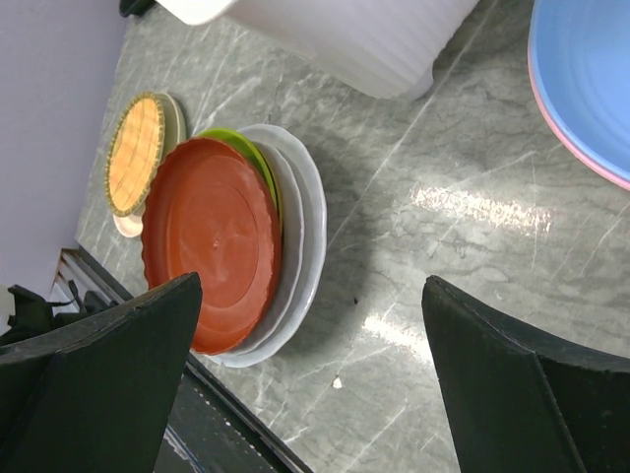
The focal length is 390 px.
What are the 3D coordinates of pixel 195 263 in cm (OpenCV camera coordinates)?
(-11.3, 2.6, 34.2)

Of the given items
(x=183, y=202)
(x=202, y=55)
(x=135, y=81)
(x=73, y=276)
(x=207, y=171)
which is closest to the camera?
(x=207, y=171)

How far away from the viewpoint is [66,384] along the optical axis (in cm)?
7.3

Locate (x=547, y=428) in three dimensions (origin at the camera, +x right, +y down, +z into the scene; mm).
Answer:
(38, 33, 65)

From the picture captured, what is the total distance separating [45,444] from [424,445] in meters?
0.231

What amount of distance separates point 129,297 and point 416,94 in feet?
1.591

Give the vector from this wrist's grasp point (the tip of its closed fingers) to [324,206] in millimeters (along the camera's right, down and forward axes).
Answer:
(7, -38, 126)

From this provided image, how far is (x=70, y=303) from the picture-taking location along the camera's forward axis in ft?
2.151

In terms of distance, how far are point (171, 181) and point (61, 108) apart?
0.523m

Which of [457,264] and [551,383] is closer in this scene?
[551,383]

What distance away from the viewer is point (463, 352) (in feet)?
0.342

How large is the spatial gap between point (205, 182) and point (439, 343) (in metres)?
0.260

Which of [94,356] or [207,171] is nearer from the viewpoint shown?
[94,356]

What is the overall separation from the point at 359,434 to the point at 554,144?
22.9 centimetres

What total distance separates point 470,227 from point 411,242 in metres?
0.042

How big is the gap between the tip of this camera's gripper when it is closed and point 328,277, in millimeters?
168

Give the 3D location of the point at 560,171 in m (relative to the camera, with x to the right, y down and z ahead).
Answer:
(0.134, -0.035, 0.215)

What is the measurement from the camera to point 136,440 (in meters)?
0.100

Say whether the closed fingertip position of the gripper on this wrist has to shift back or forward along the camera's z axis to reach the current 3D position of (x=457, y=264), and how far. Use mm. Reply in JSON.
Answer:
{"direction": "forward", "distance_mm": 98}

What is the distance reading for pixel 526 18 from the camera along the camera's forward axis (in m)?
0.240

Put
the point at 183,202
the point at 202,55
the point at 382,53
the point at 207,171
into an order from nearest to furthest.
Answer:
the point at 382,53
the point at 207,171
the point at 183,202
the point at 202,55

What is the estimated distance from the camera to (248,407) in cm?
35.7

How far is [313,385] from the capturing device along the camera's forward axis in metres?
0.310

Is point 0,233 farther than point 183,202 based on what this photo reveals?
Yes

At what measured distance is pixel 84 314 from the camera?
568 mm

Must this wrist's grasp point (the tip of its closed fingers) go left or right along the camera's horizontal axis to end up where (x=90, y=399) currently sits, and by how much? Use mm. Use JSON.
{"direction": "left", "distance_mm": 44}

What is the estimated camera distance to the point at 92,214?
0.705m
